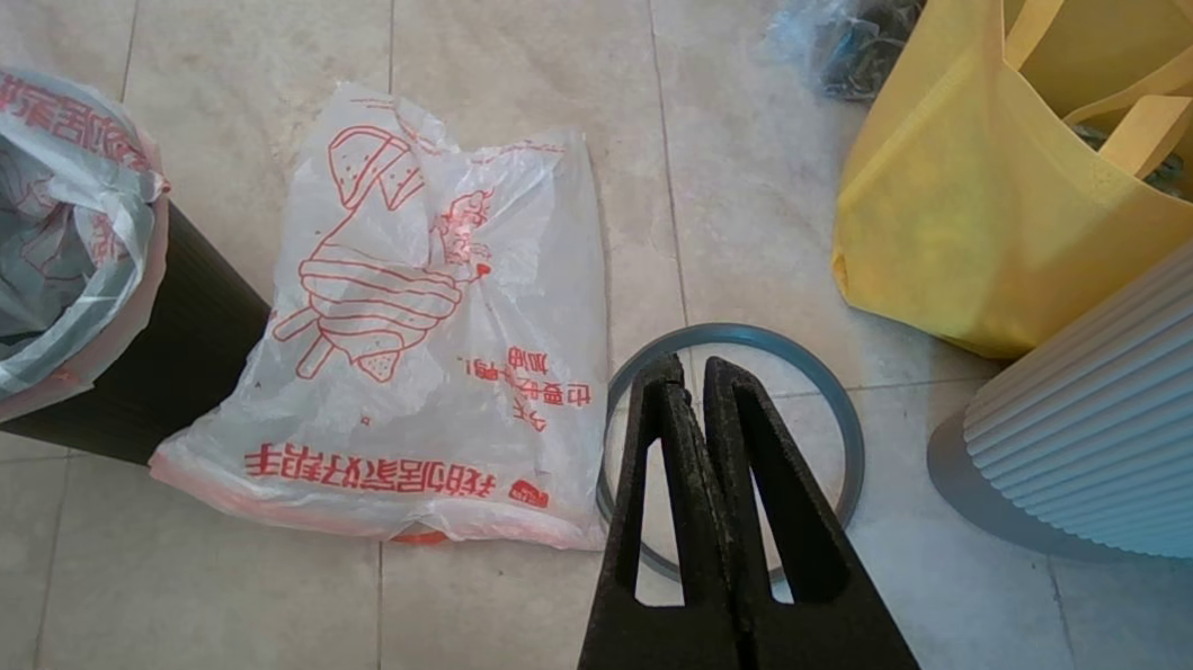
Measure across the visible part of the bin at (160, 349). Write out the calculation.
Actual span ≈ 19.1 cm
Endpoints: (82, 451), (228, 263)
Span in pixels = √((228 - 82)² + (451 - 263)²) = 238 px
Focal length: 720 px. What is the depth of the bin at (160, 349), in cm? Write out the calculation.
Depth = focal length · actual span / span in pixels = 720 · 19.1 / 238 = 57.8 cm
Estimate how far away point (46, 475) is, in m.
0.68
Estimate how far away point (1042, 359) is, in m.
0.50
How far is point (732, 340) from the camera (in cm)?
72.3
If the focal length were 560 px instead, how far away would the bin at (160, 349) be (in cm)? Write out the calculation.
Depth = focal length · actual span / span in pixels = 560 · 19.1 / 238 = 44.9 cm
